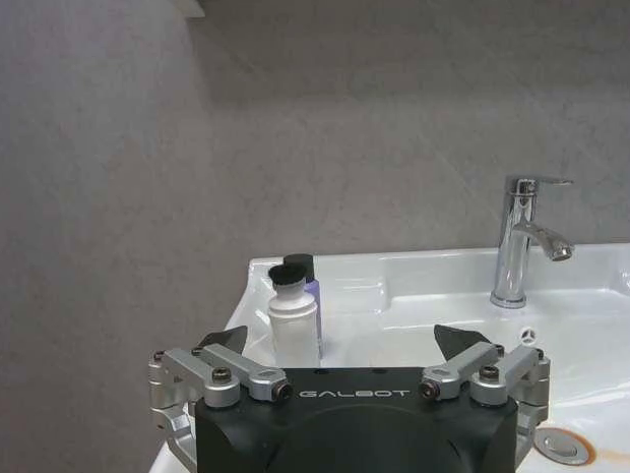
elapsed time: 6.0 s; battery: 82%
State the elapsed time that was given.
The elapsed time is 6.0 s.
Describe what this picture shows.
A robot gripper is in front of a white sink with a chrome tap and two bottles, against a plain grey wall.
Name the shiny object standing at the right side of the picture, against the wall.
It is a chrome faucet.
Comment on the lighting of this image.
Dim and soft, with muted colours
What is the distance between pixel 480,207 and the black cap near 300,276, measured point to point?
About 43.1 centimetres
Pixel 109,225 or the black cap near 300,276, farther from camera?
Pixel 109,225
